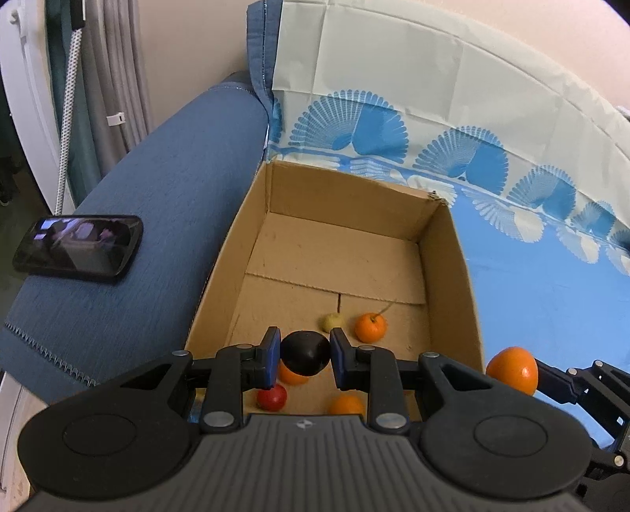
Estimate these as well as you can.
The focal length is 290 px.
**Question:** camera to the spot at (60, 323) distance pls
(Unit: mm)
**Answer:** The spot at (60, 323) has a depth from the camera of 183 mm.

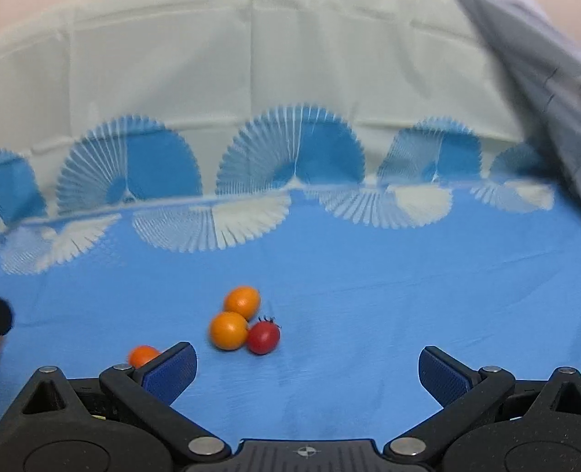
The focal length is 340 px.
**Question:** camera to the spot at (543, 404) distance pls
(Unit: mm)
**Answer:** The spot at (543, 404) has a depth from the camera of 57 mm.

